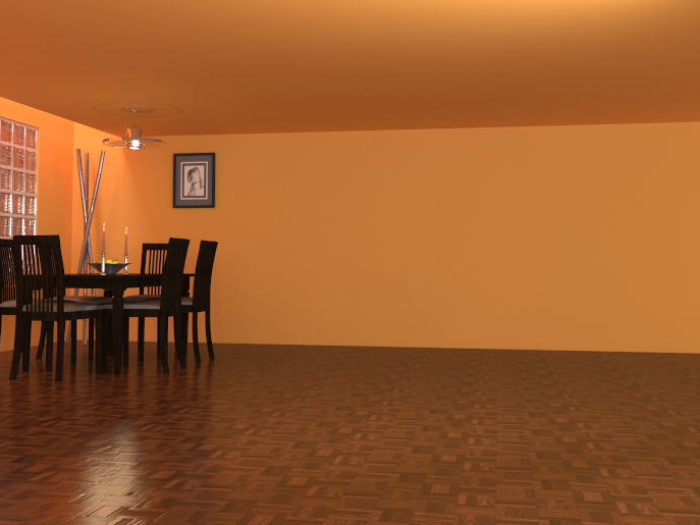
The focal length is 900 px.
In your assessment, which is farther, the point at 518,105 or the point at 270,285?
the point at 270,285

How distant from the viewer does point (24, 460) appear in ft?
9.68

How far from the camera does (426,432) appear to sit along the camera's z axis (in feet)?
11.5

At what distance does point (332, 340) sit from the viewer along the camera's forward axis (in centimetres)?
724

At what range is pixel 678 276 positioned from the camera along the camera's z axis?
6.82 metres

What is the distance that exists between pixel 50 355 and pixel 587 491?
12.1ft

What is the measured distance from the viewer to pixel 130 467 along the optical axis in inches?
113

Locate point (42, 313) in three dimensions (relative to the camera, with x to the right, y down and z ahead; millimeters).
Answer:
(-1706, 283, 4970)

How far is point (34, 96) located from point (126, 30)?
1.90 metres

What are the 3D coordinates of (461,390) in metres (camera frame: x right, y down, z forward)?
(0.57, 0.65, 4.68)

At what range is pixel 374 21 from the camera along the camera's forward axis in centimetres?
396

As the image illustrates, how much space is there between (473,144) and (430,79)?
1940mm

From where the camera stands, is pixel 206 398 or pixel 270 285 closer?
pixel 206 398

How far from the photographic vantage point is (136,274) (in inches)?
219

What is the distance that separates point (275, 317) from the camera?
732 centimetres

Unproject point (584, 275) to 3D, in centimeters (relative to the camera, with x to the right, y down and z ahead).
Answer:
(177, 10, 693)

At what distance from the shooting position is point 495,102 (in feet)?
19.5

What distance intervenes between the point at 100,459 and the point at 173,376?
7.22ft

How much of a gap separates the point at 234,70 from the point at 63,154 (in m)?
3.05

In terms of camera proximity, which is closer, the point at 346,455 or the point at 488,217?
the point at 346,455

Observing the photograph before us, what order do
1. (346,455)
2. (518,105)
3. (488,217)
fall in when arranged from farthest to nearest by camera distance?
(488,217) > (518,105) > (346,455)

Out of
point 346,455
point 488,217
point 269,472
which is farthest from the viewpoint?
point 488,217

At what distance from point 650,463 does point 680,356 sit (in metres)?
3.80
